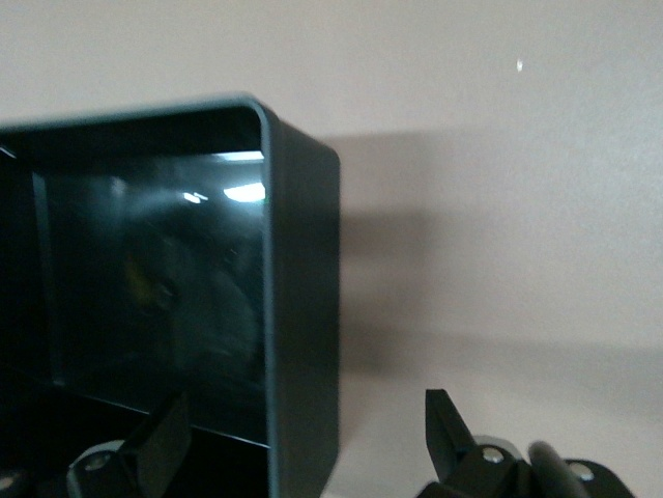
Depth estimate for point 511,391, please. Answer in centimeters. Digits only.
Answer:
24.0
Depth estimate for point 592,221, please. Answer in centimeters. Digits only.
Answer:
21.4
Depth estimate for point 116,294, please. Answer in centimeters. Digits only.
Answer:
35.2
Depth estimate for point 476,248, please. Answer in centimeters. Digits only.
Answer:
23.8
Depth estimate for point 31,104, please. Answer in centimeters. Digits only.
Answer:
37.6
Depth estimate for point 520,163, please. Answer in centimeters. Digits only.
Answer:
22.4
